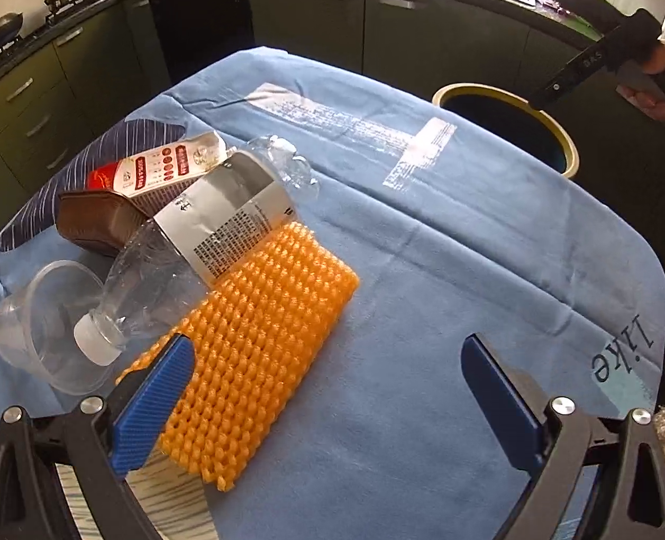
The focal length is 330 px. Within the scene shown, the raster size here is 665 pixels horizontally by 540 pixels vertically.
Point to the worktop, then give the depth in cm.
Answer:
(436, 323), 18.9 cm

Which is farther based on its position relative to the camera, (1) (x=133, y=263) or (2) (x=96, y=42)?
(2) (x=96, y=42)

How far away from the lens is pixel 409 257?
0.213 meters

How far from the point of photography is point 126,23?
1017 millimetres

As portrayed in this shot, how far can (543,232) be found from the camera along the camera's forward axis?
226 mm

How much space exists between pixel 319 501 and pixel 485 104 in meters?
0.563

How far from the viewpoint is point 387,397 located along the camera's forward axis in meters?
0.168

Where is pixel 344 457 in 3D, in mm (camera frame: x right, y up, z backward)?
(7, -99, -151)

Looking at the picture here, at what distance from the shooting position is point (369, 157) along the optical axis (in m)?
0.261

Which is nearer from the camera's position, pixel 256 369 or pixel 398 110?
pixel 256 369

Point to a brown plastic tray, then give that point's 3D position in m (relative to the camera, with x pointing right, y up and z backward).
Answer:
(95, 220), at (-0.148, 0.029, -0.162)

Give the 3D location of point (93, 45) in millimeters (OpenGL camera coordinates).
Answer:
(-1143, 1049, -946)

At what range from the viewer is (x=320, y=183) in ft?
0.804

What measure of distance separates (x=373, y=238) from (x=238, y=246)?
93mm

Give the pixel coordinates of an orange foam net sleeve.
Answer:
[256,349]

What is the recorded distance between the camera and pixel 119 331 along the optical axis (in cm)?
16.1

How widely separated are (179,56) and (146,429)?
153.7cm

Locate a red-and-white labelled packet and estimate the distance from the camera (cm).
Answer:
(156, 167), 21.3 cm

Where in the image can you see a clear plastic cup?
[47, 323]

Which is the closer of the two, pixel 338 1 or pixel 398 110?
pixel 398 110

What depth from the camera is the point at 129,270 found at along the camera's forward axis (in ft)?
0.521

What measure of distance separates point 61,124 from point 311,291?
171.7 cm
